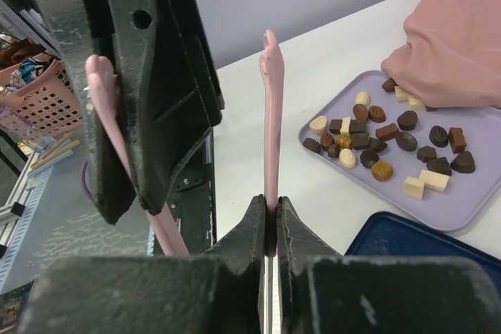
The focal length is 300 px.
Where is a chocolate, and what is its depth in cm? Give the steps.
Pixel: (462, 163)
Opposite edges: (457, 156), (472, 172)
Apparent size = sqrt((472 - 457)^2 + (172 - 156)^2) = 22 px
True size: about 2.9 cm
Distance = focal length * true size / apparent size = 300 * 2.9 / 22 = 39.5 cm
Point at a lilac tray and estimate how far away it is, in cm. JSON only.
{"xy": [499, 132], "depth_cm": 43.6}
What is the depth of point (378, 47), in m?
0.641
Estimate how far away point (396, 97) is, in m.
0.538
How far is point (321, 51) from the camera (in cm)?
70.0
